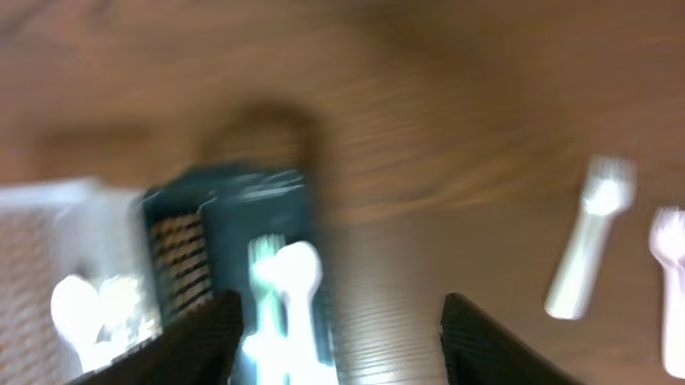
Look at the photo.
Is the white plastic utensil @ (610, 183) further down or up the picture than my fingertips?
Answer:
up
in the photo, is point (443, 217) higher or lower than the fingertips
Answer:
higher
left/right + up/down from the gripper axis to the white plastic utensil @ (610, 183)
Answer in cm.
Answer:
25.0 cm to the right, 5.5 cm down
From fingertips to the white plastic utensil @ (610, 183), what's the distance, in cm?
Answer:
33.9 cm
